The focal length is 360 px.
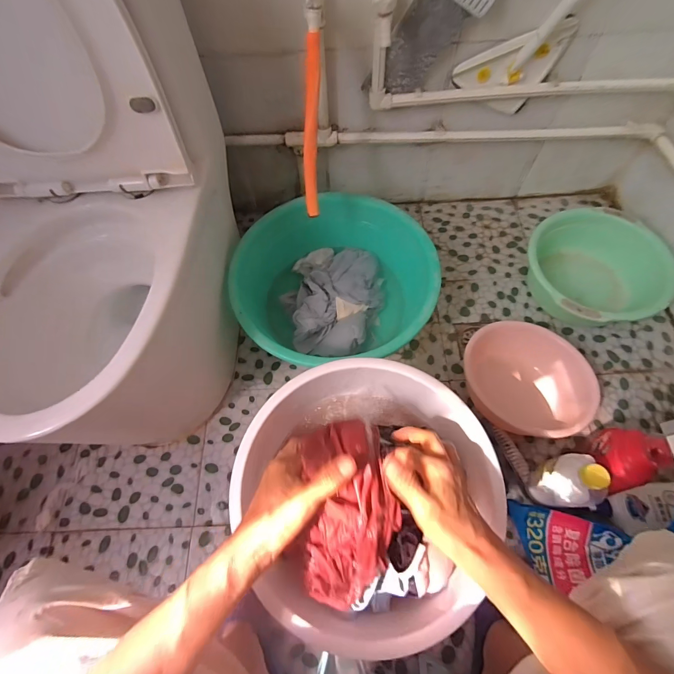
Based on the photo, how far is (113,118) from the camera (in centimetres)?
52.4

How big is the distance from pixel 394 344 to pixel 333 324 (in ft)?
0.684

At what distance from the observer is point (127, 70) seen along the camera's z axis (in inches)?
19.05

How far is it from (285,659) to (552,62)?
122.1 centimetres

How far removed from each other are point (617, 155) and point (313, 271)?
0.813m

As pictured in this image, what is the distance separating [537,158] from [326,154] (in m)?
0.540

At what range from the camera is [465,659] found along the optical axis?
61.2cm

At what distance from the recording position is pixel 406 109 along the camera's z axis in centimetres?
80.4

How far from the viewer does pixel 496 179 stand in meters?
0.994

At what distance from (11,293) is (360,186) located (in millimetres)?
848

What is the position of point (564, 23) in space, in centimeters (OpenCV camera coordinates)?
(41.5, -57.4, 65.4)

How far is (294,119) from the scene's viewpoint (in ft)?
2.720

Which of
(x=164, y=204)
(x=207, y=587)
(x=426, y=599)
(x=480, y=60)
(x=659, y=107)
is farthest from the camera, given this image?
(x=659, y=107)

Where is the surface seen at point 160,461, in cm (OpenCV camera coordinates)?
(-38.7, 27.2, 78.3)

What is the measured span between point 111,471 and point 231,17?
92.1 cm

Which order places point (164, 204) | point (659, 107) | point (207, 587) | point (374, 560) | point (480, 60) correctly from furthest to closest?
point (659, 107)
point (480, 60)
point (164, 204)
point (374, 560)
point (207, 587)

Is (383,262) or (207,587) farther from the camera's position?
(383,262)

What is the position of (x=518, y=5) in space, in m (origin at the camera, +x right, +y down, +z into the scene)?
(0.338, -0.618, 0.667)

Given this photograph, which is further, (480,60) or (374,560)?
(480,60)

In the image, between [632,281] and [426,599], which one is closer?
[426,599]

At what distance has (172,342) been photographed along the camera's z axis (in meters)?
0.830

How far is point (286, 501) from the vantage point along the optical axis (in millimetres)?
340

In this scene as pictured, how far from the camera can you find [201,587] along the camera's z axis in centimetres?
30.3
